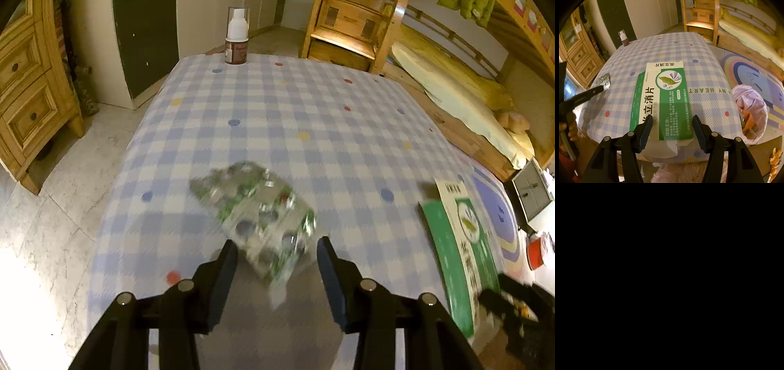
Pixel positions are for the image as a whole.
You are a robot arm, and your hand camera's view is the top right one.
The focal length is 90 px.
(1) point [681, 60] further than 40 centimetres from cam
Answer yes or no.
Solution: No.
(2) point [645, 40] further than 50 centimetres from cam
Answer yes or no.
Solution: No.
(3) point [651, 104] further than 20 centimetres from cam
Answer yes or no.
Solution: No.
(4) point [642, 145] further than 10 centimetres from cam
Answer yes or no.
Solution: No.
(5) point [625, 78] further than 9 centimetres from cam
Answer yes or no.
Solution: Yes.
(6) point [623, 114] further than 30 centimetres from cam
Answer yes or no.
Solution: No.
